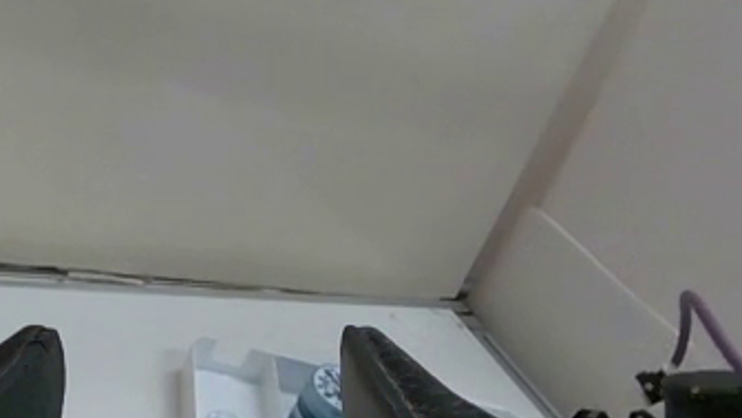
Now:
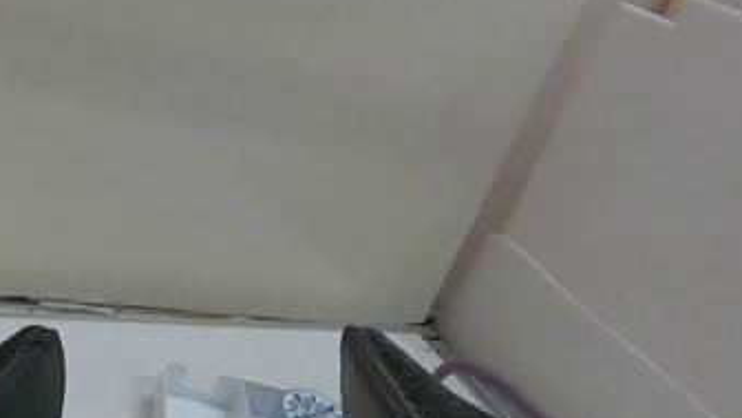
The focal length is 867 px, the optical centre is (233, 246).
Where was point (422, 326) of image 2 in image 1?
[455, 301]
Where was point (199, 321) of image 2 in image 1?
[229, 294]
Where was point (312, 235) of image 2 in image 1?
[344, 207]
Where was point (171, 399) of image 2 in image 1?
[200, 372]
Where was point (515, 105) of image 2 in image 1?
[556, 75]
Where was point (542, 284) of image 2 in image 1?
[578, 260]
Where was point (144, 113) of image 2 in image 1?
[176, 82]
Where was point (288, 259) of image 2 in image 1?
[319, 232]
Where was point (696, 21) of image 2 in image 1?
out of view
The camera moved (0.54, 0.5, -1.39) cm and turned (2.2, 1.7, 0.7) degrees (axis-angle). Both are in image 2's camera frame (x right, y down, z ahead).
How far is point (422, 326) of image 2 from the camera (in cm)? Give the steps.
In image 1: (455, 301)
Lens distortion: small
With the camera's turn undone = (455, 301) rotated by (-2.2, -1.7, -0.7) degrees = (429, 331)
Parallax in x = 429 - 422 = 7 px, too small to triangulate
Estimated depth ≈ 117.6 cm
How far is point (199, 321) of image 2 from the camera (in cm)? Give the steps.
In image 1: (229, 294)
Lens distortion: small
With the camera's turn undone = (229, 294) rotated by (-2.2, -1.7, -0.7) degrees = (204, 328)
Parallax in y = 328 - 321 = 7 px, too small to triangulate
Estimated depth ≈ 94.4 cm
